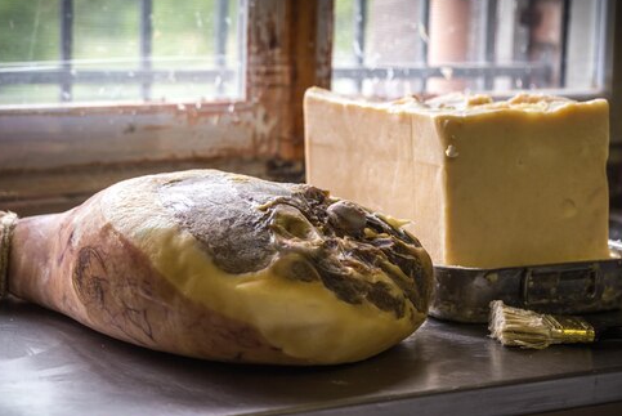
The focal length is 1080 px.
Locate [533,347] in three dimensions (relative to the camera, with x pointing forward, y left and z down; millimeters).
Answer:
(1399, -291, 182)

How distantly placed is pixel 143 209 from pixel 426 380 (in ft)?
1.34

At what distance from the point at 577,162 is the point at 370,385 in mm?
517

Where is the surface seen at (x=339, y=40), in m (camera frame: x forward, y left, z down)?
(2.28, -0.06, -0.35)

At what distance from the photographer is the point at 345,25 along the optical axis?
7.49 ft

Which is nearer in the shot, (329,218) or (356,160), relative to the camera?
(329,218)

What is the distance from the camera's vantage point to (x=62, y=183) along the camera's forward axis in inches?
77.0

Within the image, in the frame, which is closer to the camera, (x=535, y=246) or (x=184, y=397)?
(x=184, y=397)

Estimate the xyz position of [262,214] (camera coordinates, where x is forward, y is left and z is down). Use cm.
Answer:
(130, 6, 1)

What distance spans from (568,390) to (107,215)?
609mm

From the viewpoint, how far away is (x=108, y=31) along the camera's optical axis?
2025 millimetres

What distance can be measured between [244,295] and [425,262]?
10.6 inches

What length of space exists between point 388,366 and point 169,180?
38cm

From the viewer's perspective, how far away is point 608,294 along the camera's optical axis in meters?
1.55

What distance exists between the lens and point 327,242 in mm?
1304

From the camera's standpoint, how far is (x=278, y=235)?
1.28 m

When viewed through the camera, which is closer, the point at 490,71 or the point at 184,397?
the point at 184,397

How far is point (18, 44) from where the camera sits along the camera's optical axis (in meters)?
1.95

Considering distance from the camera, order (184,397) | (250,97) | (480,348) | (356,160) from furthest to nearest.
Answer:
1. (250,97)
2. (356,160)
3. (480,348)
4. (184,397)

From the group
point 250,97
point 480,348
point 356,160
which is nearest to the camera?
point 480,348

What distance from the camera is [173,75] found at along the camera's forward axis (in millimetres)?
2092

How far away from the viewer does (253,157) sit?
2.14 metres

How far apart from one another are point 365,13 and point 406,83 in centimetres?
18
